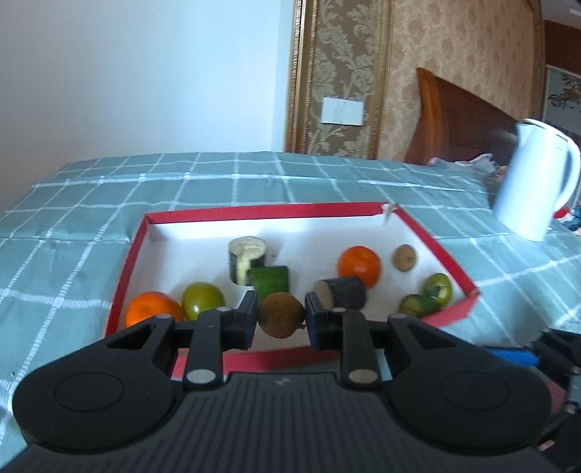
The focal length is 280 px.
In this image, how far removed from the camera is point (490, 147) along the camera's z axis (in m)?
1.31

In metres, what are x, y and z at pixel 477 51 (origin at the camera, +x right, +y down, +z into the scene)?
(1.106, -1.060, 1.052)

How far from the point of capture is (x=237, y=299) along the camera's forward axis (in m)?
0.23

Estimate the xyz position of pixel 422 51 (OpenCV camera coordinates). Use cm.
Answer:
(60.2, -82.1, 92.4)

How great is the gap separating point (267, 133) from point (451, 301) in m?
0.81

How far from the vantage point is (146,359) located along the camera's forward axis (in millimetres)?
62

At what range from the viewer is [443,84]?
1.00 meters

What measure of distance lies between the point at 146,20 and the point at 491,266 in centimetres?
99.4

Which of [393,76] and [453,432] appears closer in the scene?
[453,432]

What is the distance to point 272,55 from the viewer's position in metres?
0.76

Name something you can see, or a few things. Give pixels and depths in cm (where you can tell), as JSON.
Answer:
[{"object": "white kettle", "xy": [537, 180]}, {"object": "checked cloth", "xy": [216, 180], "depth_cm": 46.6}, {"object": "green tomato", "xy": [202, 299], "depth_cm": 19.0}, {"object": "orange", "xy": [153, 312]}, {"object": "small brown fruit", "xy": [403, 258], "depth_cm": 27.8}, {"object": "round brown fruit", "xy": [281, 315], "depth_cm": 13.4}]

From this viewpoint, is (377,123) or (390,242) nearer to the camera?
(390,242)

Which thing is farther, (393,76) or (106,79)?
(393,76)

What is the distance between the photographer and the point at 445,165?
1.02 meters

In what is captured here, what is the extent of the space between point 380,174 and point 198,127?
0.57 meters

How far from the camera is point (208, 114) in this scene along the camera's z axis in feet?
2.55

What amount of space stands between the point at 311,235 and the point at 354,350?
260 millimetres

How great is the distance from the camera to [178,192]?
41.4 cm
